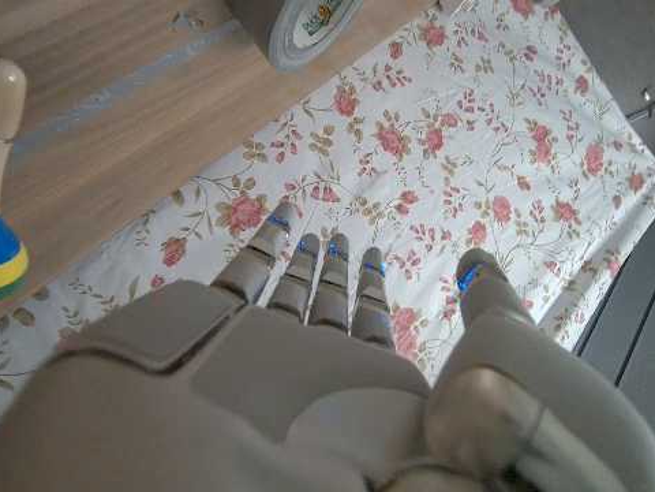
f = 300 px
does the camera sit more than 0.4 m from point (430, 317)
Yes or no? yes
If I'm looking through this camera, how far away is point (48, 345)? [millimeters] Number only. 447
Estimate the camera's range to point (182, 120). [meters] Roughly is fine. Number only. 0.35
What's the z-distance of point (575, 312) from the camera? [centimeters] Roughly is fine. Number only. 72
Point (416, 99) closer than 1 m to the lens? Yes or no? yes
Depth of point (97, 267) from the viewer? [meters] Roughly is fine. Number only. 0.47
